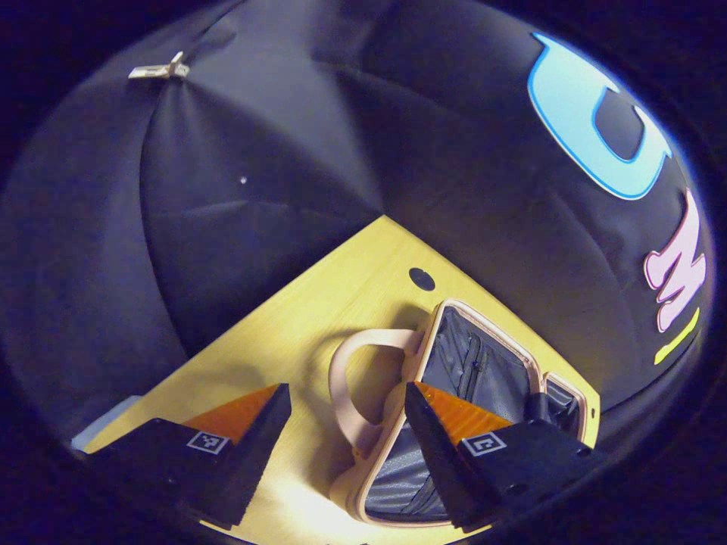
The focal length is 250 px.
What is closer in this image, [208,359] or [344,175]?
[208,359]

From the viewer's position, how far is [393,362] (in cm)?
26.0

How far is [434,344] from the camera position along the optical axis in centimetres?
23.9

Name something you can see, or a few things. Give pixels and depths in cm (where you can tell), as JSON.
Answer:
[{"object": "handle", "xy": [351, 379]}, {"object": "suitcase", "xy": [471, 364], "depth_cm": 24.0}, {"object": "yellow counter", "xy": [321, 302], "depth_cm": 27.9}]

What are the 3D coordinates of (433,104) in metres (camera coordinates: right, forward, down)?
(0.101, 0.248, -0.265)

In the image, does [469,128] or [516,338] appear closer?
[469,128]

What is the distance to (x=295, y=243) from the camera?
485 millimetres

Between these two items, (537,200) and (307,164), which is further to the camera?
(307,164)

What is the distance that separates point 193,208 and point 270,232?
0.163 m

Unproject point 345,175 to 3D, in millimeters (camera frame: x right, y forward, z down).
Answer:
(-30, 403, -197)

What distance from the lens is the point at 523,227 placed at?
0.321 metres

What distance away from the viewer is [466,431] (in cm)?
7.6

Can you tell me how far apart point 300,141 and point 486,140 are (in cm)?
28.2

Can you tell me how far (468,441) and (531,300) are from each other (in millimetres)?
461

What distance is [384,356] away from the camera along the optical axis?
0.260 meters

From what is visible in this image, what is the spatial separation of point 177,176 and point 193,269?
0.200 m

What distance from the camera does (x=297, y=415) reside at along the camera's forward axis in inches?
6.74

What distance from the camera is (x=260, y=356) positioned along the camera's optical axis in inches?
7.74
